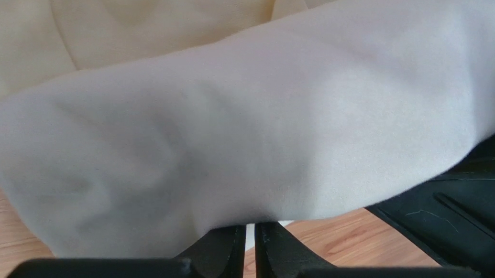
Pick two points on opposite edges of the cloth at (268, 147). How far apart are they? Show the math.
Actual span ≈ 7.7 cm
Opposite edges: (237, 33), (289, 219)
Apparent span = √((289 - 237)² + (219 - 33)²) = 193 px
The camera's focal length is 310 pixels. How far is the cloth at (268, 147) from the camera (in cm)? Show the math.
Distance from the camera = focal length × actual span / apparent span = 310 × 7.7 / 193 = 12.4 cm
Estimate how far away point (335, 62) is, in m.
0.120
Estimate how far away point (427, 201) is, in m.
0.137
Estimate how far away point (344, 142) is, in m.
0.122
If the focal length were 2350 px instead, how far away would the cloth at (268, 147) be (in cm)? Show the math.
Distance from the camera = focal length × actual span / apparent span = 2350 × 7.7 / 193 = 93.8 cm
